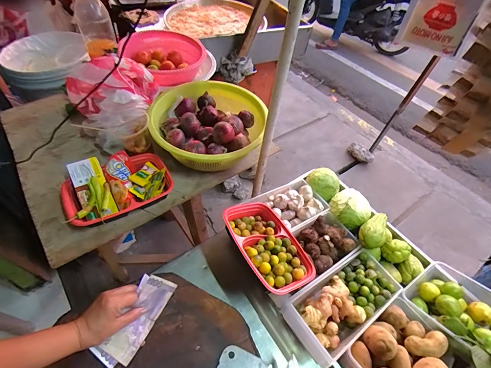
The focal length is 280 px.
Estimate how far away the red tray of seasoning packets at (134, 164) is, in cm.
62.2
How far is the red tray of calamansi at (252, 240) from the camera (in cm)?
60.6
